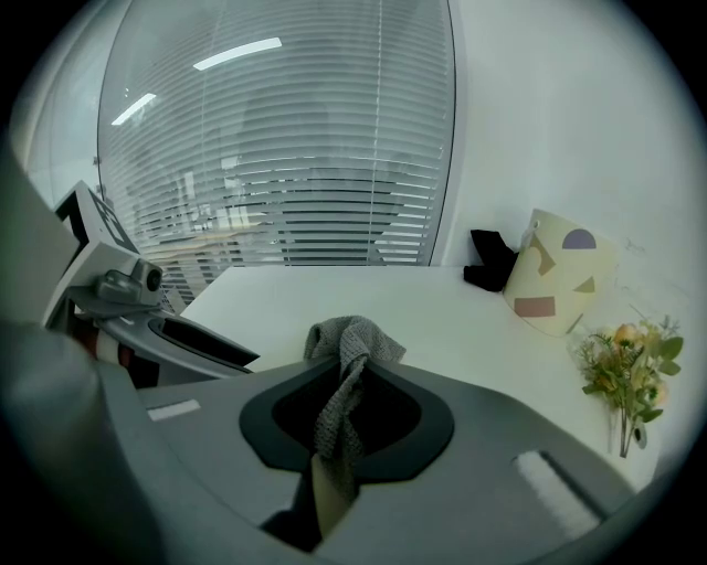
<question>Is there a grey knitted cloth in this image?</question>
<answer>yes</answer>
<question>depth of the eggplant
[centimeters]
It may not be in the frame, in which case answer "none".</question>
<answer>none</answer>
